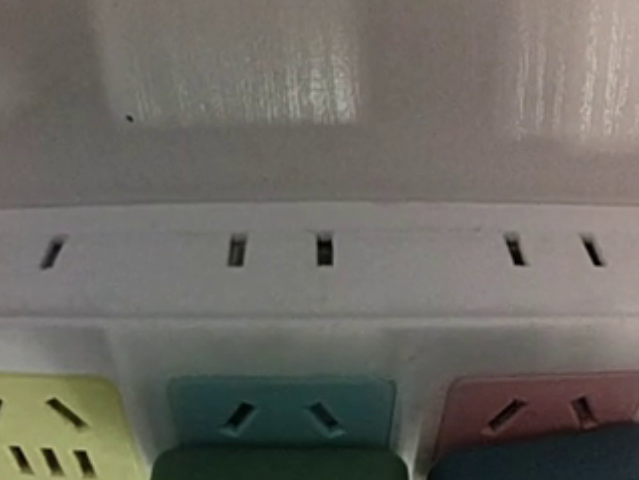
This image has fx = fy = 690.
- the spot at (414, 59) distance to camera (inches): 3.9
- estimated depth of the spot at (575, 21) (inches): 3.8
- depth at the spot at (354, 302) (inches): 3.8
